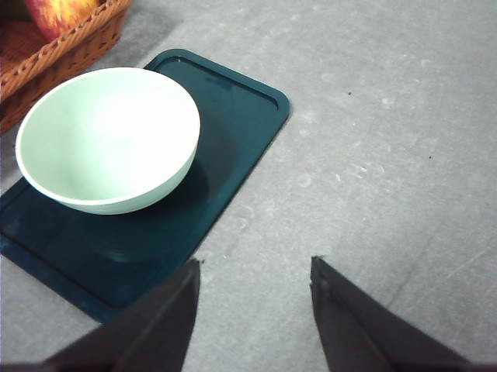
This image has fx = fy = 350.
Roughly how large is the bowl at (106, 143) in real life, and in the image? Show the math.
Physical size ≈ 13.2 cm
Edge pixels: (23, 120), (192, 158)
Size in pixels = sqrt((192 - 23)^2 + (158 - 120)^2) = 173 px
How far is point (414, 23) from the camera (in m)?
0.456
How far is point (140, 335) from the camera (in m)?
0.076
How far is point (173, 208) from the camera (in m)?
0.302
